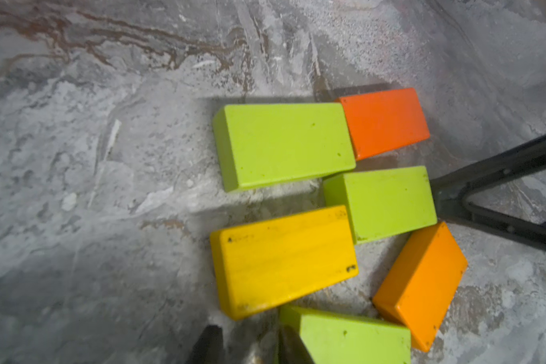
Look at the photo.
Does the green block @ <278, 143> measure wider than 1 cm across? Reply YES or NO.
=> YES
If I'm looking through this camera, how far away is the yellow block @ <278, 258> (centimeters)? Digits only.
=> 9.6
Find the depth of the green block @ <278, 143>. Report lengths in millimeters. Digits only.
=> 106
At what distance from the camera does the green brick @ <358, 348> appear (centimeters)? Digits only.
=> 10.2
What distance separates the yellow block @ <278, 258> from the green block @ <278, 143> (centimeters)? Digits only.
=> 4.1
